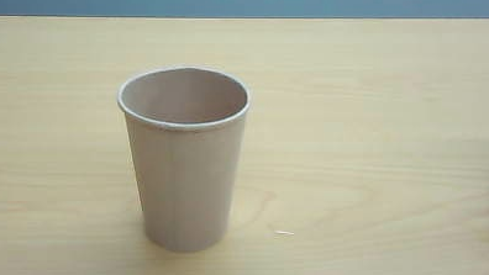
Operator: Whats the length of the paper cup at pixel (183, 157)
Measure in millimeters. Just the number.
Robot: 110
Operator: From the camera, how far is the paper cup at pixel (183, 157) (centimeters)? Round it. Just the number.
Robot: 30
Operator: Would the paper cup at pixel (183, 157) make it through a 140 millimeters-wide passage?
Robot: Yes
